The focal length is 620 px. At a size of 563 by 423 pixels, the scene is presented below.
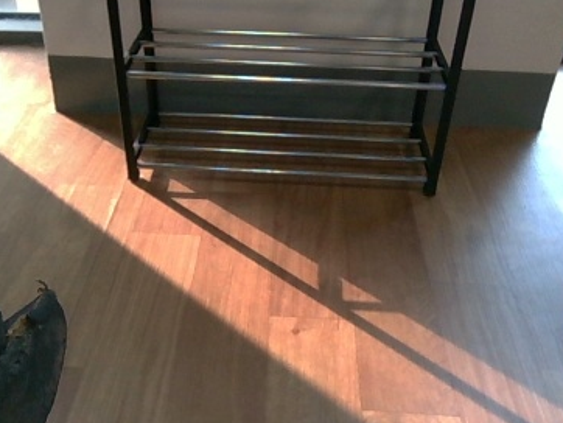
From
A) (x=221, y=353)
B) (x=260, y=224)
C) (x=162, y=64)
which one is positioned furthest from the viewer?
(x=162, y=64)

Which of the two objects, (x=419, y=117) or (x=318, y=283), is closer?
(x=318, y=283)

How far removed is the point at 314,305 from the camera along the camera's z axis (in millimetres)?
796

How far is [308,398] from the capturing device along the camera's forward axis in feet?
2.264

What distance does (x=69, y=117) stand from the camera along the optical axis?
1166 mm

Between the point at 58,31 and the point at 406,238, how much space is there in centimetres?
73.2

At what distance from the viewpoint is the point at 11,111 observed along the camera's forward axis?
117.9cm

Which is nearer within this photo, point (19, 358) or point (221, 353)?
point (19, 358)

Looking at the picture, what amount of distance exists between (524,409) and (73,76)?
3.102ft

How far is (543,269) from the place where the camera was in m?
0.873

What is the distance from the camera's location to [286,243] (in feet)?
2.925

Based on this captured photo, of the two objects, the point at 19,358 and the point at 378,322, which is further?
the point at 378,322

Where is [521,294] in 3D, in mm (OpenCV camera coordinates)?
(314, 108, 830)

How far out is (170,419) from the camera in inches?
26.07

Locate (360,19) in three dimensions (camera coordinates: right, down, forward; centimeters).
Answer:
(14.3, -35.1, 112.5)

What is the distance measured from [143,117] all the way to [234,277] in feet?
1.611

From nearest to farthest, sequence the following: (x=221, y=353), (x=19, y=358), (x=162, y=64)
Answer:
(x=19, y=358) → (x=221, y=353) → (x=162, y=64)

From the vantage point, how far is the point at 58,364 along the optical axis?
0.098 meters

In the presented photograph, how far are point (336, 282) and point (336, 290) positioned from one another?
1.4 cm

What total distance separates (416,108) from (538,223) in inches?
13.38

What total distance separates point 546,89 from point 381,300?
2.058ft

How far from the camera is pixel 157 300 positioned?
2.592 feet

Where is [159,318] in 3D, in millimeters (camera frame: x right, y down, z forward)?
(-151, 131, 767)
